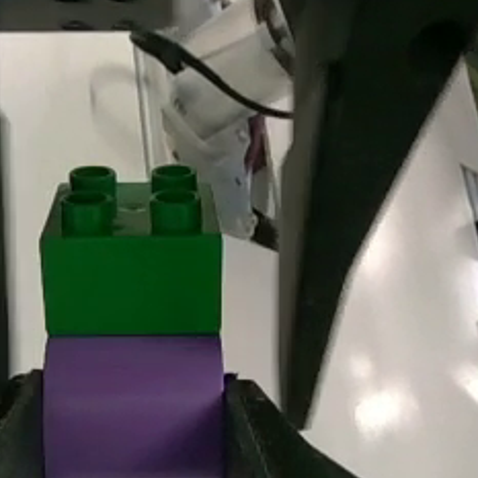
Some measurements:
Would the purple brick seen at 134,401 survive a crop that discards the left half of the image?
no
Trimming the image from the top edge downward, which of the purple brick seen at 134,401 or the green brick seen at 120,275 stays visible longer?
the purple brick
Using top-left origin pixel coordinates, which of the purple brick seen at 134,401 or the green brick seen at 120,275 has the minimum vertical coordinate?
the green brick
